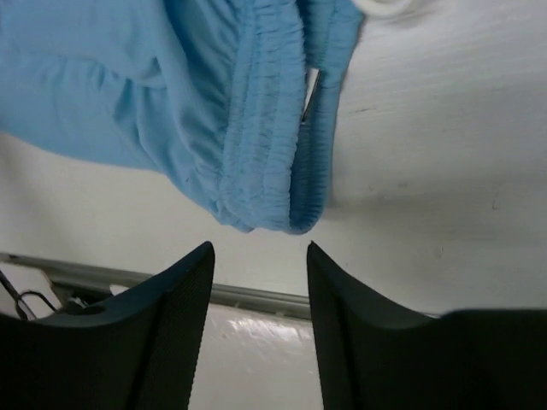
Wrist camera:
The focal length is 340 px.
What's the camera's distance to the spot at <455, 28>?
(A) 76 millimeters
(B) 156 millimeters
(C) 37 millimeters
(B)
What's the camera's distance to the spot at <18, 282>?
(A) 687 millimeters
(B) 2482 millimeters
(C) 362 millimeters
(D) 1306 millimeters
(A)
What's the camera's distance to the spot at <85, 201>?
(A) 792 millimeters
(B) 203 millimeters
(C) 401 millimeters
(C)
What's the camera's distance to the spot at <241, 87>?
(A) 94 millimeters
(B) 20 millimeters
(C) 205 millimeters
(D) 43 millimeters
(C)
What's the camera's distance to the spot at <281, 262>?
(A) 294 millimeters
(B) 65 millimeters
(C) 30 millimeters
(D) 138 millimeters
(A)
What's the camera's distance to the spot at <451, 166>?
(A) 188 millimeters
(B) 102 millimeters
(A)
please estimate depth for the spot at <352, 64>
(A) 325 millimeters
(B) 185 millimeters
(B)
